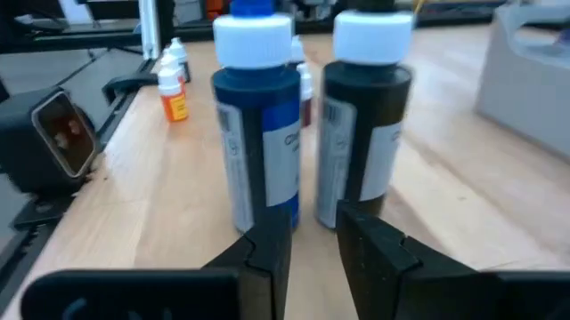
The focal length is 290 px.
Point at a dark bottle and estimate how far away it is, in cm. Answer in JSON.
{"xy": [367, 81], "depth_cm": 9.9}
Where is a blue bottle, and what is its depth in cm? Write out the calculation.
Pixel: (256, 83)
Edges: (218, 117), (298, 110)
Size in the image = sqrt((298 - 218)**2 + (117 - 110)**2) = 80 px
True size ~ 3.0 cm
Depth = focal length * true size / size in the image = 290 * 3.0 / 80 = 10.9 cm
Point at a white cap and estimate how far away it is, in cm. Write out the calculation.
Pixel: (372, 35)
Edges: (333, 37), (410, 38)
Size in the image = sqrt((410 - 333)**2 + (38 - 37)**2) = 77 px
True size ~ 2.5 cm
Depth = focal length * true size / size in the image = 290 * 2.5 / 77 = 9.4 cm
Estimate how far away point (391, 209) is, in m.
0.156
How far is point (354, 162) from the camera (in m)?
0.115
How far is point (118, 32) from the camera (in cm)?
51.9
